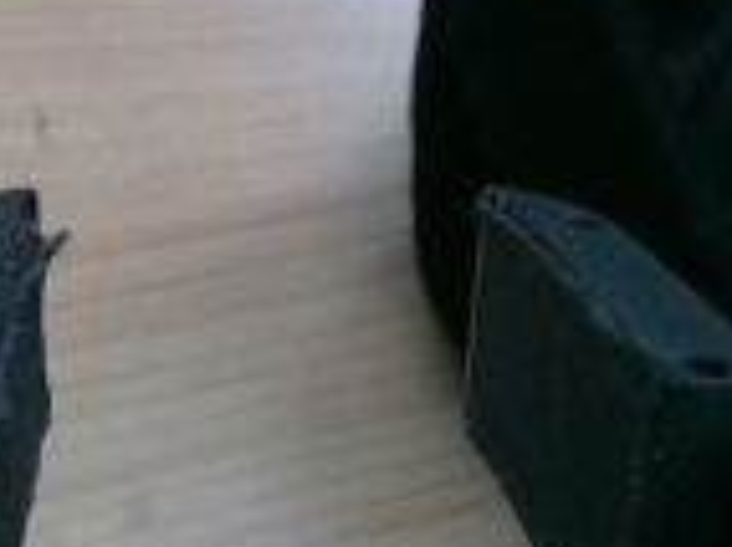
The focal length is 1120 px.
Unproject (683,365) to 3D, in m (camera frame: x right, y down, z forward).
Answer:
(0.020, 0.006, 0.079)

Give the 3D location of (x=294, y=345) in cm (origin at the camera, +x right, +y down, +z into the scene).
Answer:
(-1.5, 1.4, 22.9)

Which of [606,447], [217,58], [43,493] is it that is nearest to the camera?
[606,447]

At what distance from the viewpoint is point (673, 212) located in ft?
0.510

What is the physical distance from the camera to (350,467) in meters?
0.216

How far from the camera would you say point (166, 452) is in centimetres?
20.8

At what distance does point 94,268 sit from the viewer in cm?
23.0

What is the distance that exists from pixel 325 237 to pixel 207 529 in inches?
2.94

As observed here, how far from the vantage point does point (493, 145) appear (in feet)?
0.608

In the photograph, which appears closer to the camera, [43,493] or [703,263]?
[703,263]

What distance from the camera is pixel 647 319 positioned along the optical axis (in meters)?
0.085

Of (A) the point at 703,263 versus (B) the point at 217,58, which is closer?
(A) the point at 703,263

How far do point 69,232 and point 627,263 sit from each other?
0.531 ft

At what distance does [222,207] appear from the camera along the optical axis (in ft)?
0.814

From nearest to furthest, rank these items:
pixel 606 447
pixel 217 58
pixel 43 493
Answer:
pixel 606 447
pixel 43 493
pixel 217 58

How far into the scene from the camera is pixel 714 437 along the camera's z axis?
78mm

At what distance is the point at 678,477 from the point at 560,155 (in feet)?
0.331

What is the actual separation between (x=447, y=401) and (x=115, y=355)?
0.067 m

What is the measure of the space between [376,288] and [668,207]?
0.312ft

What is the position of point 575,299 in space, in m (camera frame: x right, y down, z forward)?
(0.015, 0.002, 0.089)

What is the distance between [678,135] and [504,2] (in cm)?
3.6

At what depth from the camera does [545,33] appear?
17.1 cm
